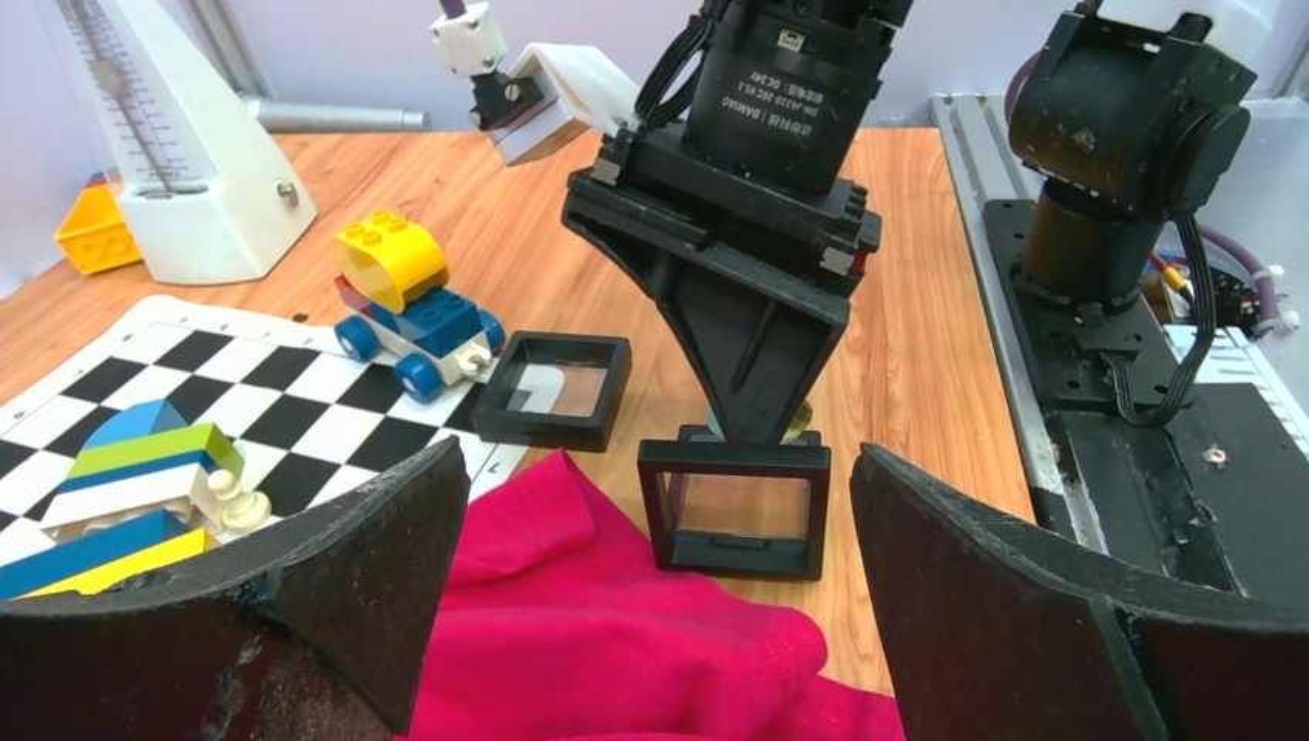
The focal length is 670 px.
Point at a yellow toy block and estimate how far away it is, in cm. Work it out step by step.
Location: (388, 250)
Edge pixels: (367, 221), (415, 298)
Size in the image = sqrt((415 - 367)^2 + (298 - 221)^2) = 91 px
Actual size: about 5.0 cm
Depth = focal length * actual size / size in the image = 670 * 5.0 / 91 = 36.8 cm
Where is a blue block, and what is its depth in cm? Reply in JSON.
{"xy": [138, 533], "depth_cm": 28.6}
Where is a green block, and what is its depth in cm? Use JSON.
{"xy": [124, 454], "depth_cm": 32.3}
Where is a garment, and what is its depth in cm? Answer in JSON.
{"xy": [593, 647], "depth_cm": 22.8}
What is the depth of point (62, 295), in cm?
49.9
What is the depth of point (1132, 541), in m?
0.28
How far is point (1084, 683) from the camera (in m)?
0.07
